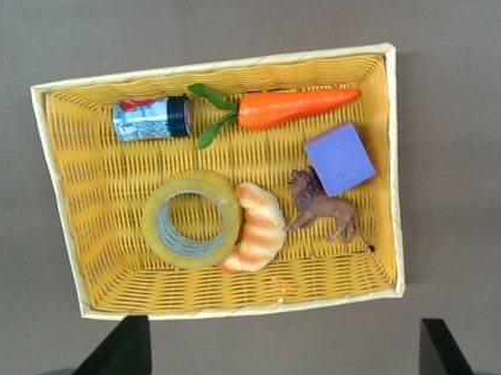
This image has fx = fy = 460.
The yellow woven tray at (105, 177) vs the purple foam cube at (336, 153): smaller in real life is the purple foam cube.
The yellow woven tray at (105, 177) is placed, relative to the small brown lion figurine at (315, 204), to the left in this shot.
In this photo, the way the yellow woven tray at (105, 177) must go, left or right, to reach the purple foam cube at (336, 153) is right.
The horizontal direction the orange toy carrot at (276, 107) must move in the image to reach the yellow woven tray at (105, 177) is left.
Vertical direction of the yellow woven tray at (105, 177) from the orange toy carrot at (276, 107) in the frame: down
